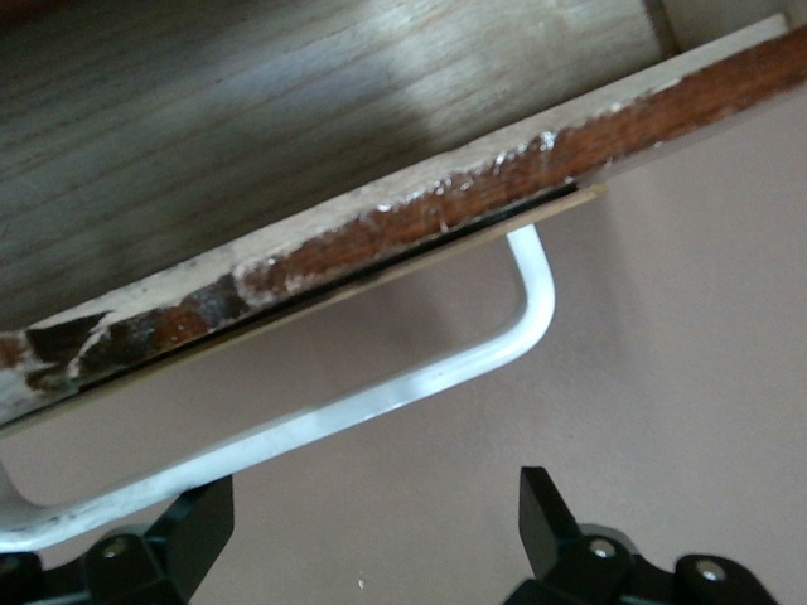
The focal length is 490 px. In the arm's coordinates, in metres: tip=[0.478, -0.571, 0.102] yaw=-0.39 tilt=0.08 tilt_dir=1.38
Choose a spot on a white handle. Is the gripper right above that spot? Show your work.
White handle: pixel (29, 526)
Spot straight below the gripper: (392, 416)
Error right in the picture ~ -0.095 m
Error up in the picture ~ 0.002 m
Picture right, in the arm's axes = (cos(yaw), sin(yaw)) = (cos(-0.39), sin(-0.39)) = (0.925, -0.380)
Picture up, in the arm's axes = (-sin(yaw), cos(yaw)) = (0.380, 0.925)
Move = error right * picture right + error up * picture up = -0.095 * (0.925, -0.380) + 0.002 * (0.380, 0.925) = (-0.087, 0.038) m
New position = tip + move = (0.478, -0.571) + (-0.087, 0.038) = (0.391, -0.533) m
Length of the move = sqrt((-0.087)**2 + 0.038**2) = 0.095 m
Lined up (within 0.02 m)? 0.095 >= 0.02, so no
